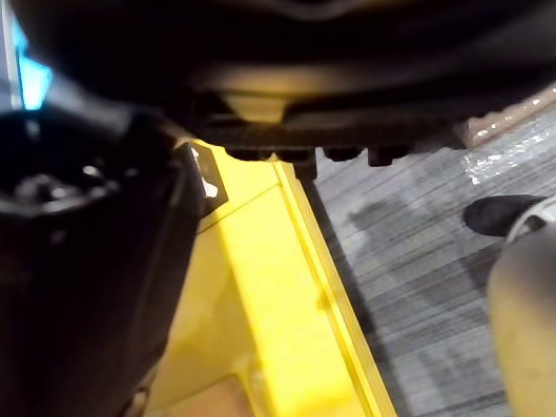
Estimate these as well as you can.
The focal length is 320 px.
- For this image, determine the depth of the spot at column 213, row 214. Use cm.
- Looks like 55.2 centimeters.
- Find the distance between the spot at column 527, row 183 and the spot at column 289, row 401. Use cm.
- That's roughly 52.2 centimeters.
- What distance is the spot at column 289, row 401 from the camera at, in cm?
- Maybe 45.4 centimeters.
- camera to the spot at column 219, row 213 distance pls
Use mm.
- It's about 547 millimeters away.
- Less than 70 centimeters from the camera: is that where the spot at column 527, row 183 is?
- yes
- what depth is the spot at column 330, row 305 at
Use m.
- That's 0.439 meters.
